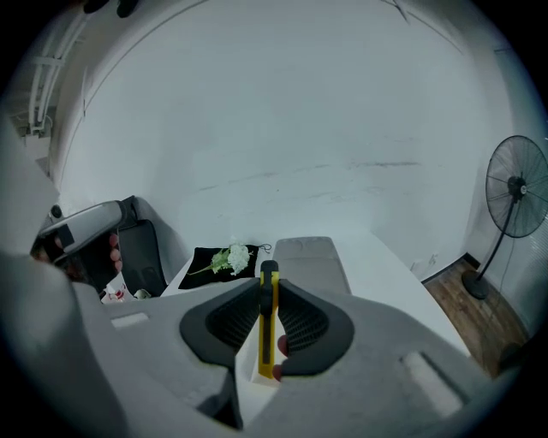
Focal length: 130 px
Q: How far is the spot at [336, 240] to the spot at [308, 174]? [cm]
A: 31.9 centimetres
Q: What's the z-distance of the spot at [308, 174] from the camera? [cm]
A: 46.1 centimetres
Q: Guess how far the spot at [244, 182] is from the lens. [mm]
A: 487 millimetres
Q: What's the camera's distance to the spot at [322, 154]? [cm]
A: 42.9 centimetres
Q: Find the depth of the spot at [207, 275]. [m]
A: 0.450 metres
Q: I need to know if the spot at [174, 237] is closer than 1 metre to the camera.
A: yes
